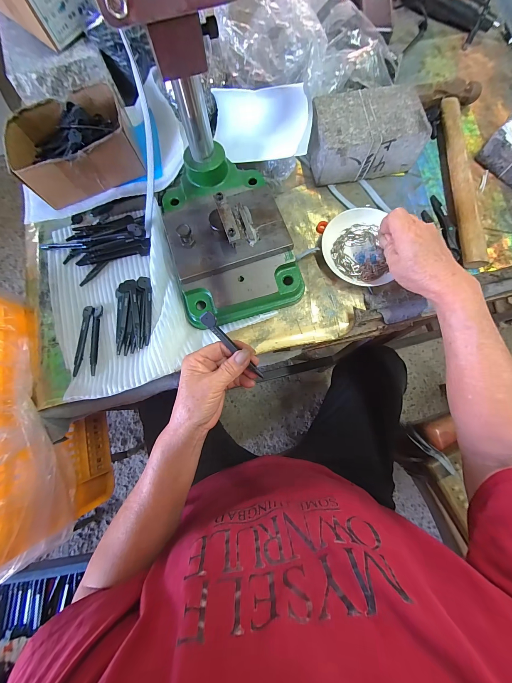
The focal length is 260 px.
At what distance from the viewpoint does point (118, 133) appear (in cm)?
34.3

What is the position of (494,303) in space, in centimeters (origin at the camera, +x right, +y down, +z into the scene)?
(83.1, -13.3, 90.7)

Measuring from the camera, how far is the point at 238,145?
1.275ft

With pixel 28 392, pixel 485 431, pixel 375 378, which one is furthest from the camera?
pixel 375 378

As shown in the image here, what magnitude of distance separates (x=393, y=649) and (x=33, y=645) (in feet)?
0.921

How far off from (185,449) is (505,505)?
0.284 metres

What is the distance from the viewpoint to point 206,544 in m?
0.242

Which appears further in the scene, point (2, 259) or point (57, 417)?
point (2, 259)

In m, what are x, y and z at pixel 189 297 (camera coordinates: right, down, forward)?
(-0.087, -0.058, 0.344)

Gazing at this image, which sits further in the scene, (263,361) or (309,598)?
(263,361)

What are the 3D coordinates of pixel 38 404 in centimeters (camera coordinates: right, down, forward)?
(-28.3, 8.1, 34.2)

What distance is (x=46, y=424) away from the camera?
1.128ft

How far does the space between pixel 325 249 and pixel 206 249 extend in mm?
162

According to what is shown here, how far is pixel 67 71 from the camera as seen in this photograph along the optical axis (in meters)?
0.384

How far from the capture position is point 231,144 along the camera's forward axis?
15.46 inches

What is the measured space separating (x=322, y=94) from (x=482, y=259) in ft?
1.036

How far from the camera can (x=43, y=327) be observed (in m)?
0.363

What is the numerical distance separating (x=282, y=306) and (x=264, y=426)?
56.7cm

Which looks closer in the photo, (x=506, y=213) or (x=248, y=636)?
(x=248, y=636)

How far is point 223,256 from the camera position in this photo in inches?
12.98

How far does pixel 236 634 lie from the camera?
16.8cm

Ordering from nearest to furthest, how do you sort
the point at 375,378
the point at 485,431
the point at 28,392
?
1. the point at 485,431
2. the point at 28,392
3. the point at 375,378

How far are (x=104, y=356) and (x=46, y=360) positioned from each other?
0.080 m
